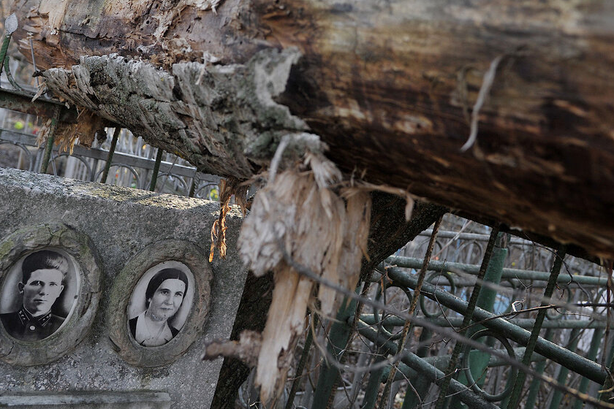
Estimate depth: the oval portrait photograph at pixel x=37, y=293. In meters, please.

0.69 meters or so.

